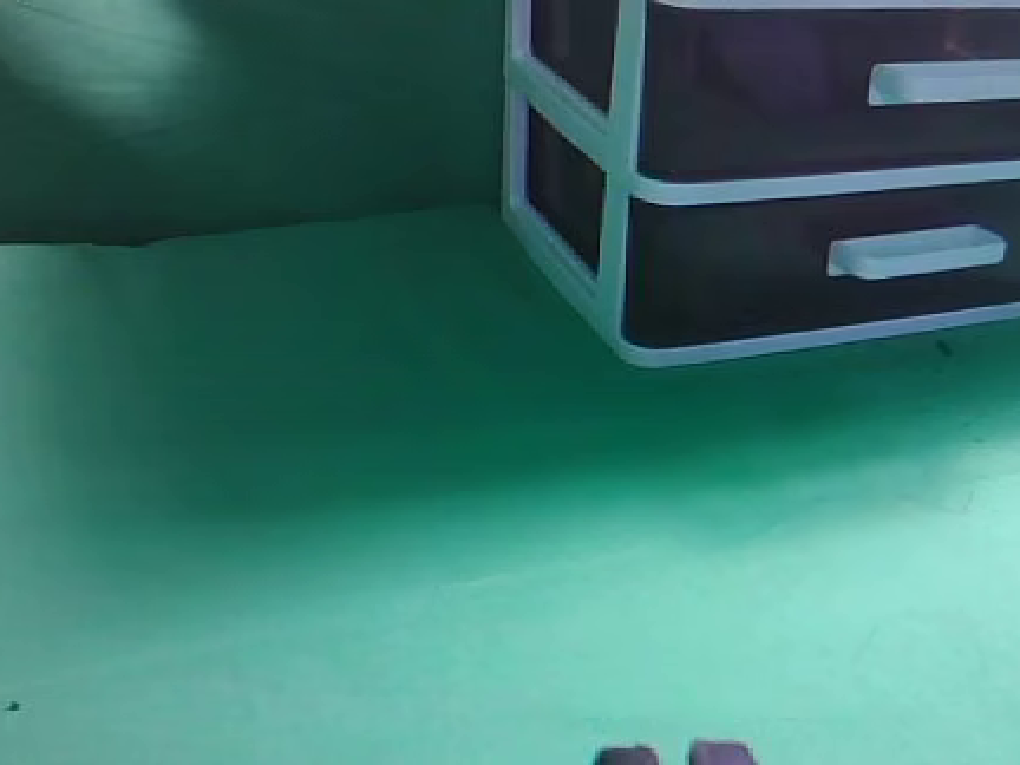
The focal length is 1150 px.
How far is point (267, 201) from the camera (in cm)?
71.9
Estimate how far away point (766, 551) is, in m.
0.51
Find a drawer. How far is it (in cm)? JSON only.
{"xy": [718, 272], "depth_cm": 61.9}
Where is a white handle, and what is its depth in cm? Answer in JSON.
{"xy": [981, 81], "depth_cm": 61.0}
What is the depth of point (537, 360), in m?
0.62
